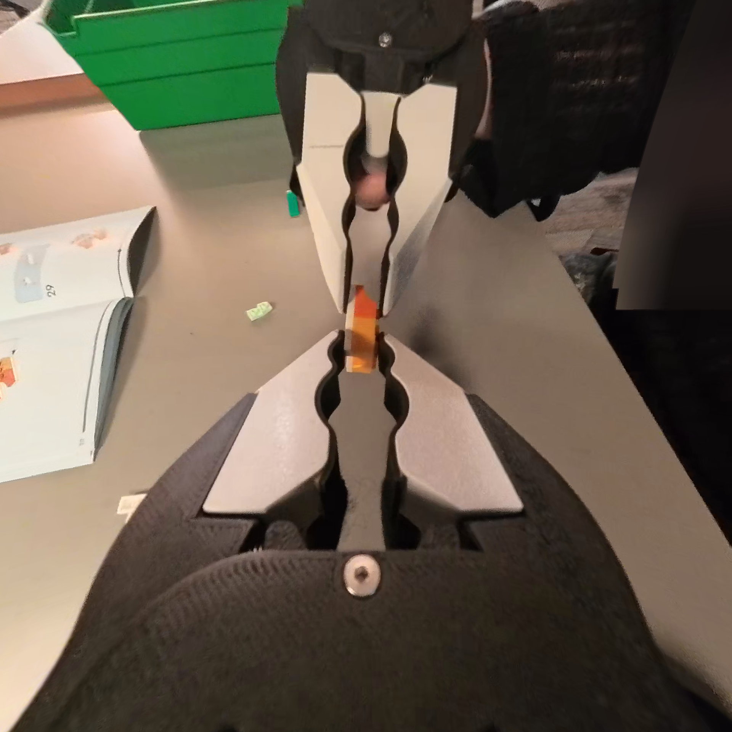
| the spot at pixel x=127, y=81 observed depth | 32.4 centimetres |
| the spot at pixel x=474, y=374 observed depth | 18.8 centimetres |
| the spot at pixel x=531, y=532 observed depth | 6.0 centimetres |
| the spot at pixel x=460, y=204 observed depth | 27.0 centimetres |
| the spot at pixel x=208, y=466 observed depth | 7.2 centimetres |
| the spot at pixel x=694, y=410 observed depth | 16.7 centimetres |
